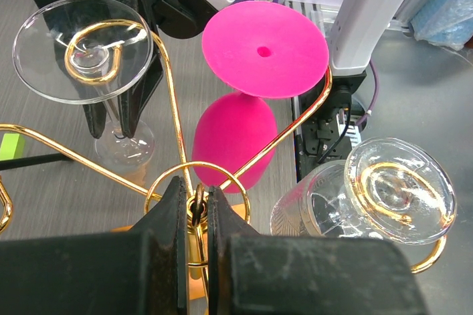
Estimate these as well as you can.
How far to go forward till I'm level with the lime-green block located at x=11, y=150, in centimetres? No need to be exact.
I'd say 22 centimetres.
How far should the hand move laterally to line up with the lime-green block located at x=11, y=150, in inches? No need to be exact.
Roughly 12 inches to the left for the lime-green block located at x=11, y=150.
